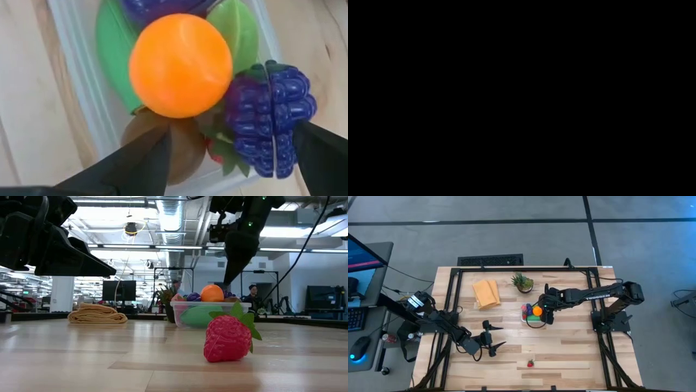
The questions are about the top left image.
teleop here, will the orange at [180, 65] fit between the pads at 130 mm open? (yes/no) Yes.
how far away is the orange at [180, 65] from the camera in this shot
Reply in plain English. Roughly 118 mm from the viewpoint.
